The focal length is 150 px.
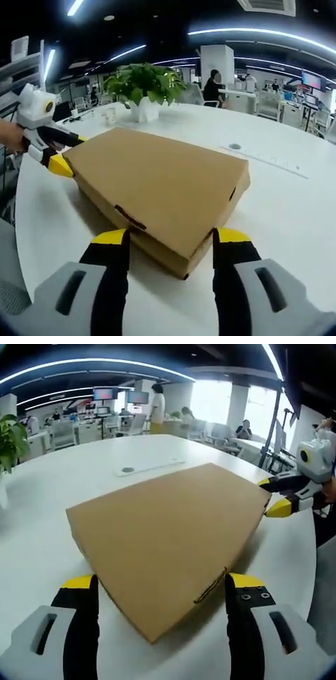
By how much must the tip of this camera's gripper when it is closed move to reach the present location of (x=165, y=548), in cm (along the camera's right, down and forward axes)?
(0.4, -2.1, -1.1)

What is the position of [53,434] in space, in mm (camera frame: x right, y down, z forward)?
(-2120, -1444, 1845)

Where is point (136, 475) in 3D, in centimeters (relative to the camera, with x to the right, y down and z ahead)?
(-9.6, -11.1, 43.2)

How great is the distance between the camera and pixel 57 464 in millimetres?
484

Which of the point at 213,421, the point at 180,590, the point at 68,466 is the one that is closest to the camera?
the point at 180,590

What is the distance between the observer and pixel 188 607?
0.077 metres

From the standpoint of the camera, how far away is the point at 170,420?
10.940 feet

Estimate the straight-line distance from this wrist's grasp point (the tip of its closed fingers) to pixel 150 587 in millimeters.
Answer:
39

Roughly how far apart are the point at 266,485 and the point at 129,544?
0.905 feet

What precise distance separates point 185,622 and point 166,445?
81.5 cm

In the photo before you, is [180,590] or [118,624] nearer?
[180,590]

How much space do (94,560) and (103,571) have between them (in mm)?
12

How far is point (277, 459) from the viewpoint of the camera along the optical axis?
0.732 meters

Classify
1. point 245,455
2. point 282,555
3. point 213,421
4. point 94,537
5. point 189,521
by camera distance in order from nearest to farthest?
point 94,537 → point 189,521 → point 282,555 → point 245,455 → point 213,421

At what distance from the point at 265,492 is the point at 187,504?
0.182 meters

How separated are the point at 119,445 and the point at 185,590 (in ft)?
2.626

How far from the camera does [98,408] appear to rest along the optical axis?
231.9 cm

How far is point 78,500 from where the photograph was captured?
303mm

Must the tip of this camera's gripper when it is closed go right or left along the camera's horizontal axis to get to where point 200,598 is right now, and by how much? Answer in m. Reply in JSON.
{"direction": "right", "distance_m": 0.028}

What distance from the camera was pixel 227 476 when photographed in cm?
25.5

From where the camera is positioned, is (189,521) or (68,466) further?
(68,466)

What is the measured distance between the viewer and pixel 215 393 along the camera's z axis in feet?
12.175

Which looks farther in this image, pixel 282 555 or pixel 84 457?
pixel 84 457

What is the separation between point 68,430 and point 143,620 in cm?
311.7

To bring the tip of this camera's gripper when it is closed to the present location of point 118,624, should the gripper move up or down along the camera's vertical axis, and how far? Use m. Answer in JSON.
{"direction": "down", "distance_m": 0.083}

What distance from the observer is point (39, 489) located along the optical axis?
1.060 feet

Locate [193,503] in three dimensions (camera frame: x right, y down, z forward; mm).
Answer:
(29, -10, 167)
